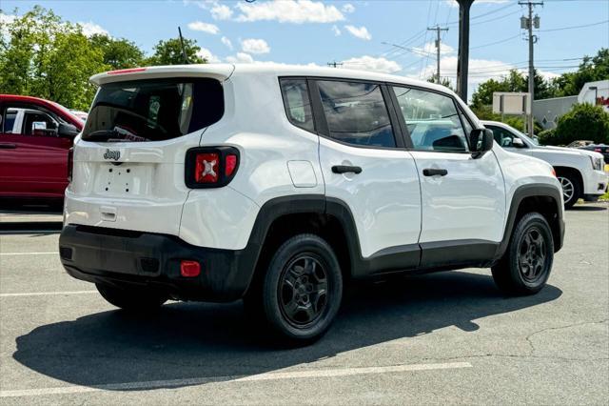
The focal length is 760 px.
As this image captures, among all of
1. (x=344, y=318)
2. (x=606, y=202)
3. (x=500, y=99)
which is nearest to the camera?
(x=344, y=318)

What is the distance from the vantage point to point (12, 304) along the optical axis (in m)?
6.43

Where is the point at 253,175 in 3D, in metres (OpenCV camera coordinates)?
(-0.32, -0.17, 4.82)

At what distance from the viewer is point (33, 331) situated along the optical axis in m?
5.60

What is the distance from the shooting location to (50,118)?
37.8 ft

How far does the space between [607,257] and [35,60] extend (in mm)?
40952

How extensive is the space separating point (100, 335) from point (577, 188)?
12690 mm

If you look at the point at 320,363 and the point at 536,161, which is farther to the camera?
the point at 536,161

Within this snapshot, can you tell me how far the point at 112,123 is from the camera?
209 inches

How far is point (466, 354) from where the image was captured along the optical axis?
5172mm

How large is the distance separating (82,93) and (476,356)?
150ft

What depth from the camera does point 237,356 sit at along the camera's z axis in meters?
5.04

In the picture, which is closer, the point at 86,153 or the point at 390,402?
the point at 390,402

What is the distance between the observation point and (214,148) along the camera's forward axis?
15.5 ft

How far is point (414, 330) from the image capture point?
582cm

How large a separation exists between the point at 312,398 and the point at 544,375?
1.53 metres

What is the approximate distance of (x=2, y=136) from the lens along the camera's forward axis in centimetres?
1143

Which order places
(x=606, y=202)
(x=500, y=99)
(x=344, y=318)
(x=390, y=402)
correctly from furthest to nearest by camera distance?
(x=500, y=99) > (x=606, y=202) > (x=344, y=318) > (x=390, y=402)

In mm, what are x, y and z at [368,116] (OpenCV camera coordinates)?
(482, -646, 5734)

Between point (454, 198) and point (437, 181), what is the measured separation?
0.26 m

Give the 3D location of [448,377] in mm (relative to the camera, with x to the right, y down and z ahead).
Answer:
(876, 1061, 4648)

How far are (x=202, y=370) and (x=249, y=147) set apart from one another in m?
1.42

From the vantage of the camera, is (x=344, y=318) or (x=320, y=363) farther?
(x=344, y=318)
